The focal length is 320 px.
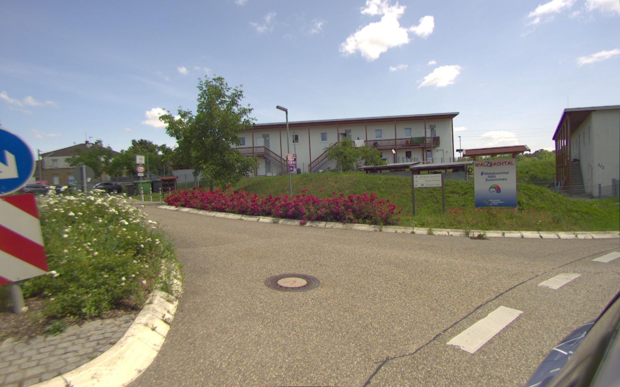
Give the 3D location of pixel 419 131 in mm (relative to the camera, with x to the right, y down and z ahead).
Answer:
(14556, -7267, 41184)

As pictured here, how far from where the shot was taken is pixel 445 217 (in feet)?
34.7

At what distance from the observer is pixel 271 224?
37.4ft

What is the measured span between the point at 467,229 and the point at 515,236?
1237 millimetres

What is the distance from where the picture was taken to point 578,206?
497 inches

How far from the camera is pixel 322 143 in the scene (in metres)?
41.8

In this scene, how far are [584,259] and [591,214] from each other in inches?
289

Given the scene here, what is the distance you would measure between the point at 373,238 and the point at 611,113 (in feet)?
83.8

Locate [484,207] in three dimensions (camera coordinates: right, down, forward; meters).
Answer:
(6.66, 0.62, 11.95)

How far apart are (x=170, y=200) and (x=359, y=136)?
28.5 meters

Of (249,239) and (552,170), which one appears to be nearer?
(249,239)

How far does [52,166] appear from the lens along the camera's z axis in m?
75.2

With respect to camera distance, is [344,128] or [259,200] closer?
[259,200]

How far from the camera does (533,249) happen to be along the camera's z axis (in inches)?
298

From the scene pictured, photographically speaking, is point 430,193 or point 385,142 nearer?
point 430,193

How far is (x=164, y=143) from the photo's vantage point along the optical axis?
1282 inches

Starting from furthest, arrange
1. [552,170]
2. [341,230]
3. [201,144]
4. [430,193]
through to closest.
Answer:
[552,170] > [201,144] > [430,193] > [341,230]

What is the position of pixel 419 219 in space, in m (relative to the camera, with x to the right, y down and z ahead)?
(4.05, 1.01, 11.44)

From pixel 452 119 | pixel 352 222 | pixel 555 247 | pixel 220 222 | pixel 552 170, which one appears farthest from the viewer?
pixel 552 170

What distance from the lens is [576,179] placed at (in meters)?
29.8

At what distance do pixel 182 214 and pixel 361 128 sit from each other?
31.1 metres

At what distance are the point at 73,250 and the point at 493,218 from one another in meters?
11.0

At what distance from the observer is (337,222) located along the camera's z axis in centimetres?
1133
